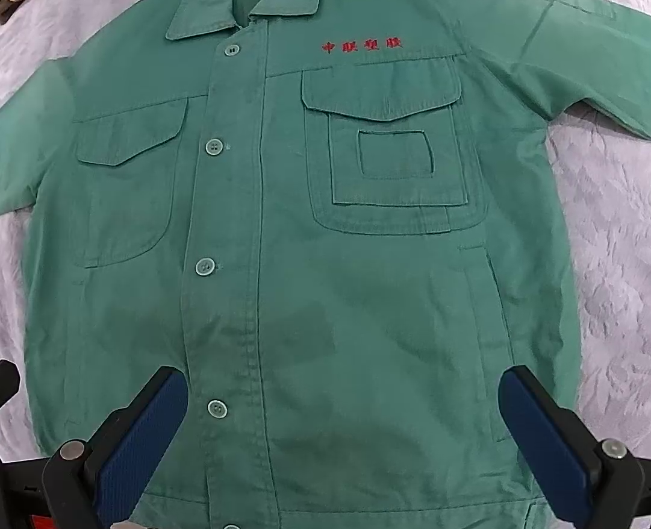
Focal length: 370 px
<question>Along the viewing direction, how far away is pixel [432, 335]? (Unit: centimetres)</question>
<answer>about 26 centimetres</answer>
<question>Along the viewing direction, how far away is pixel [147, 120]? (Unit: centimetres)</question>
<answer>about 32 centimetres</answer>
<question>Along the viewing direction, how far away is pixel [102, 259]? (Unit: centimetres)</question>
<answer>about 31 centimetres</answer>
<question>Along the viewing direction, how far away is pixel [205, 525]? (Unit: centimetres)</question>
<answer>about 25 centimetres</answer>
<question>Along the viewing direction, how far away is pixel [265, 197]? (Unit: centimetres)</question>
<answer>about 29 centimetres</answer>
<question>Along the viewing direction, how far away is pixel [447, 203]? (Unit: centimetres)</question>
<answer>about 27 centimetres</answer>
